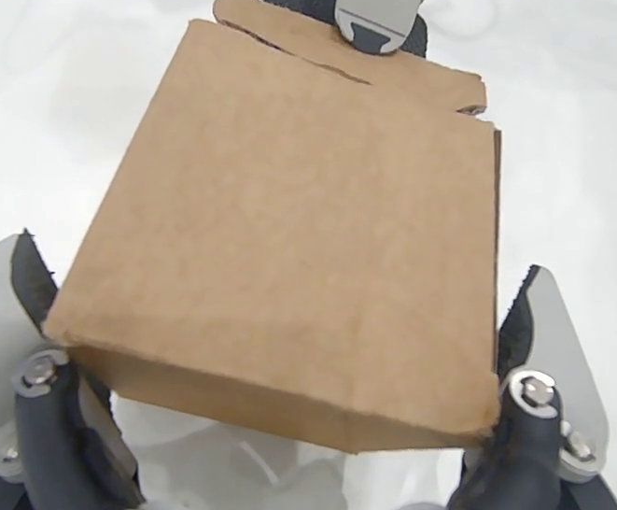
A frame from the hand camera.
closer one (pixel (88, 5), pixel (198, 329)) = Pixel (198, 329).
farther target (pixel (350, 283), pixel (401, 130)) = Pixel (401, 130).
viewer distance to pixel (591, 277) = 20.6cm.
